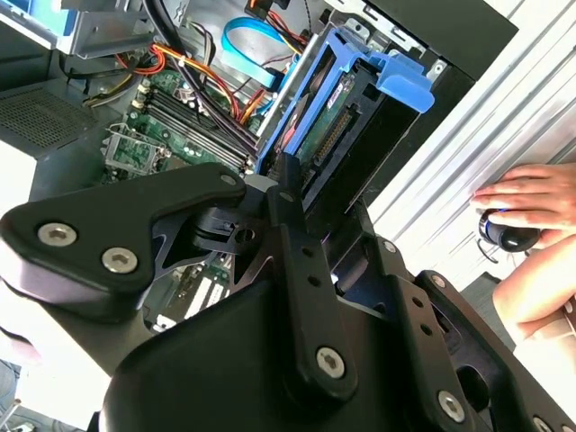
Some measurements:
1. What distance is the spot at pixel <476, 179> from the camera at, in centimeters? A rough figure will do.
44
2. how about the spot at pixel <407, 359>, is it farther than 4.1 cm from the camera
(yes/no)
Yes
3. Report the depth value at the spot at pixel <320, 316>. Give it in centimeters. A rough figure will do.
7
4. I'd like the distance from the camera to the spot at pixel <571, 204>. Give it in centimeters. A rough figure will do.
38
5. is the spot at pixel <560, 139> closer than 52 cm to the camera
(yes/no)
Yes
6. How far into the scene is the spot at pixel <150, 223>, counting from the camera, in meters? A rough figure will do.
0.08
